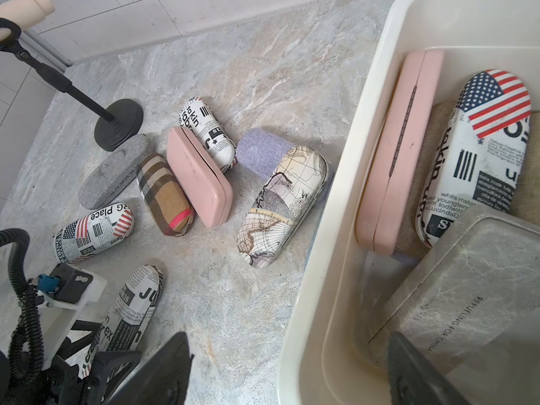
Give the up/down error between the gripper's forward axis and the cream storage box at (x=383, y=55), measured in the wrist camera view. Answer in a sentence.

Moving 0.092 m up aligns it.

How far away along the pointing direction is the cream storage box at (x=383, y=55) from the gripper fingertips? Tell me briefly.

Around 0.152 m forward.

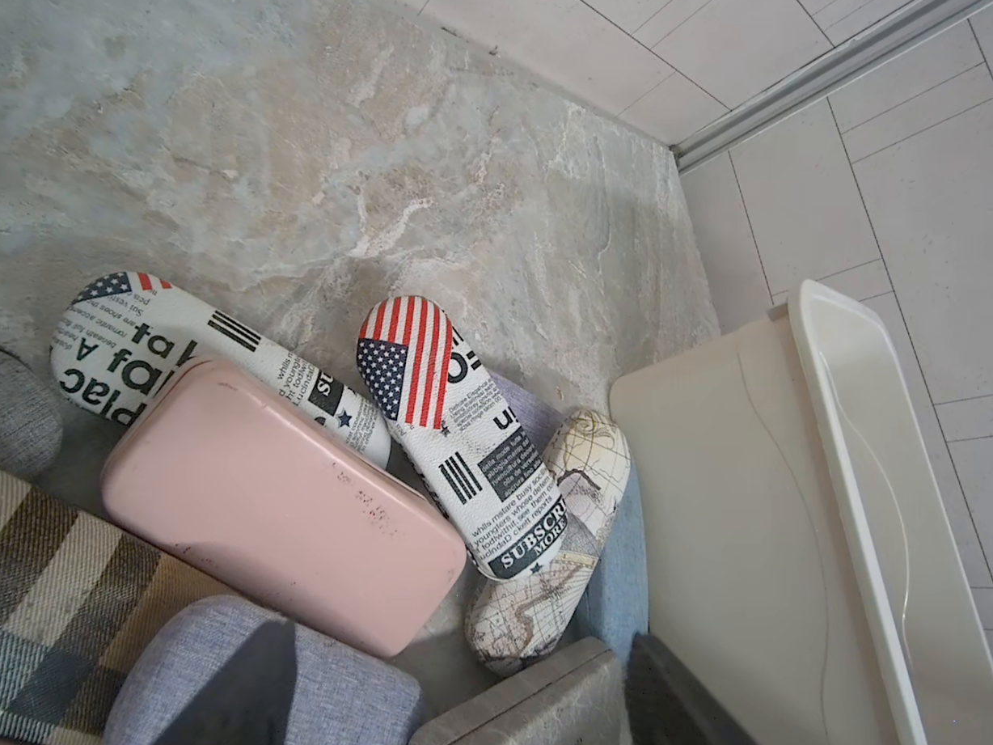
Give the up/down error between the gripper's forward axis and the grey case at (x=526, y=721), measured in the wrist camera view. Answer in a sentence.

Moving 0.195 m down aligns it.

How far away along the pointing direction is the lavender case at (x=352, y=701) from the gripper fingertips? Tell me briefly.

Around 0.066 m forward.

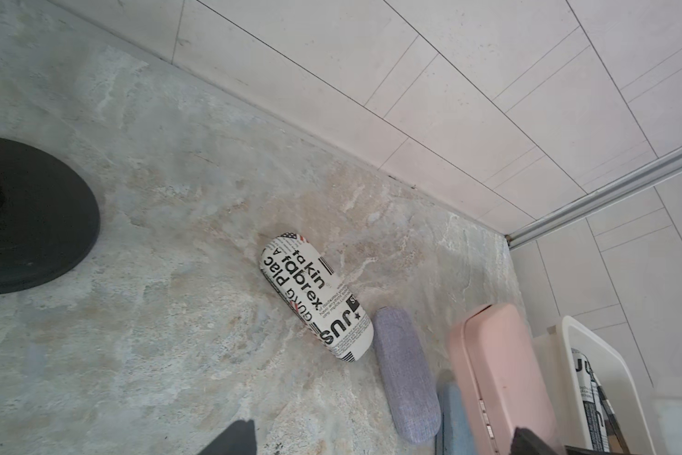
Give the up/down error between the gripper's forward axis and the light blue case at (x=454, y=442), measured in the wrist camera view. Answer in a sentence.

Moving 0.292 m down aligns it.

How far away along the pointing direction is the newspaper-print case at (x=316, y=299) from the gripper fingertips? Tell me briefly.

Around 0.217 m forward.

